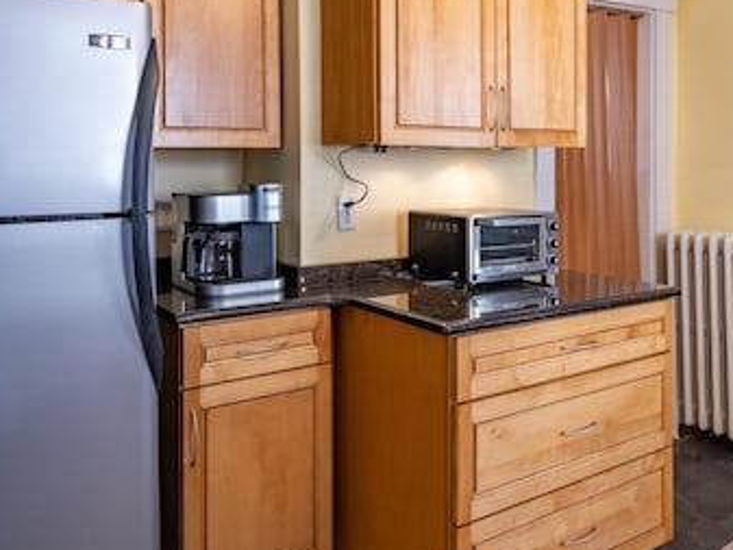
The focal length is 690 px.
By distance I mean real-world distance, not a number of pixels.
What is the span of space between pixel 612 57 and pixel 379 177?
153 cm

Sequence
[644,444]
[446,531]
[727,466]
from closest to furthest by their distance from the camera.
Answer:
[446,531] → [644,444] → [727,466]

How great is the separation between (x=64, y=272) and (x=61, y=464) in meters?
0.39

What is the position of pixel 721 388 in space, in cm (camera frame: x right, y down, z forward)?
(155, 48, 320)

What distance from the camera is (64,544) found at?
1437 millimetres

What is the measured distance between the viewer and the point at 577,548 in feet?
6.82

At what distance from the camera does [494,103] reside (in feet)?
7.84

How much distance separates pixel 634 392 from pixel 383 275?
0.89 metres

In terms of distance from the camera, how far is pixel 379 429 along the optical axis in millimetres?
2016

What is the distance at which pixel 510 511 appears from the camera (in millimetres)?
1908

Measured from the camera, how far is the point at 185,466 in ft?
6.15

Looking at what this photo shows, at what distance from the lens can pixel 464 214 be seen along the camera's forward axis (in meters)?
2.30

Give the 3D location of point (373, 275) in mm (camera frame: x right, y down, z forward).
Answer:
(18, -7, 2488)

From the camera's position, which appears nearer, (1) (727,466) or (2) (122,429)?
(2) (122,429)

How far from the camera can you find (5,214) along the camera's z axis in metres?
1.30

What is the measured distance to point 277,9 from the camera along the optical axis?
7.49 feet

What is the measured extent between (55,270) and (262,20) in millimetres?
1262

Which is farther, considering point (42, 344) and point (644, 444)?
point (644, 444)

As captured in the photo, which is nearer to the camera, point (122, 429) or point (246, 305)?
point (122, 429)

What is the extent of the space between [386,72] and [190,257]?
2.74ft

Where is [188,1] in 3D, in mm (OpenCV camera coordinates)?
(-571, -876, 2092)

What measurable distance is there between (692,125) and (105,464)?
10.1 ft

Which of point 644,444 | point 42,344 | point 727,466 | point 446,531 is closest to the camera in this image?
point 42,344
